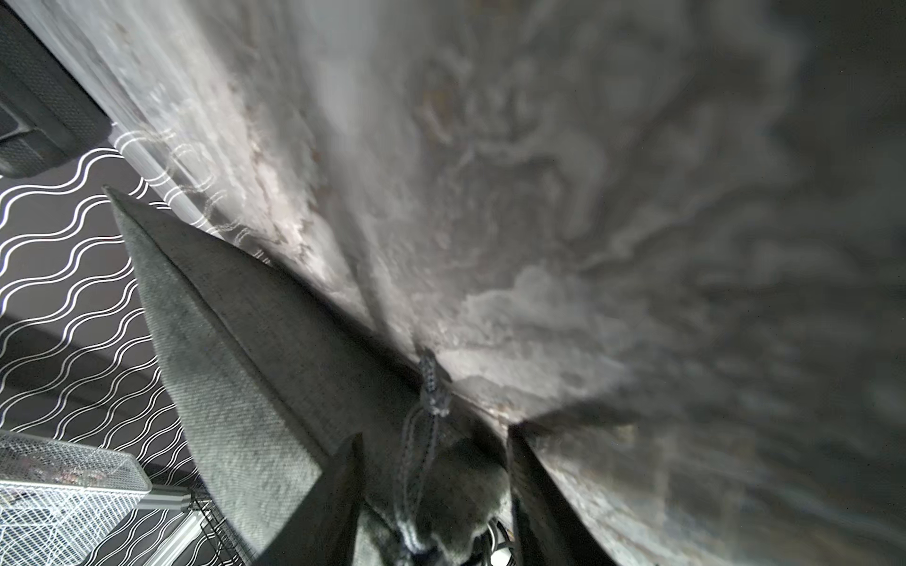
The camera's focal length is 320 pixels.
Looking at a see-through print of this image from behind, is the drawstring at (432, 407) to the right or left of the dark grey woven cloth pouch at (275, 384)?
left
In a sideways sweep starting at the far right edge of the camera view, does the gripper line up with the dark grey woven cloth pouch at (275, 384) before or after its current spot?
after
